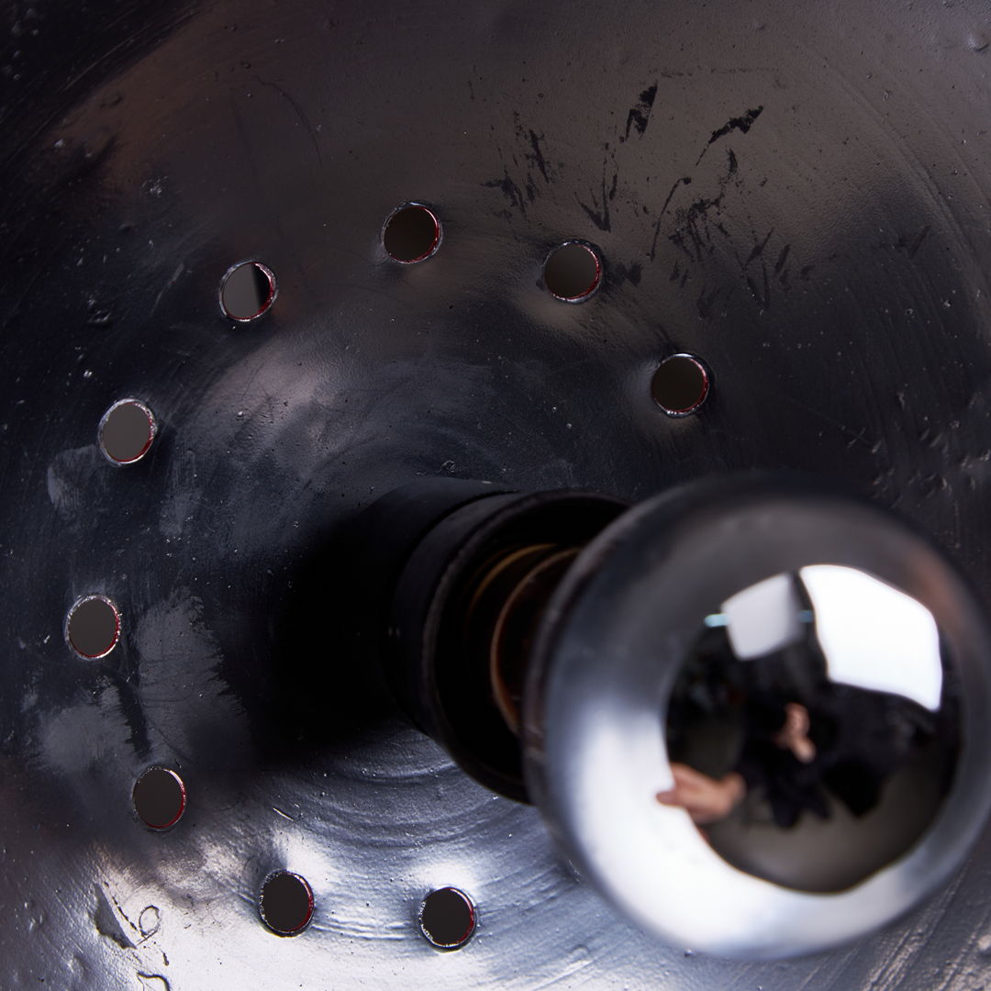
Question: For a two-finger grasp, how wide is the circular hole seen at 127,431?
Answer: 0.011m

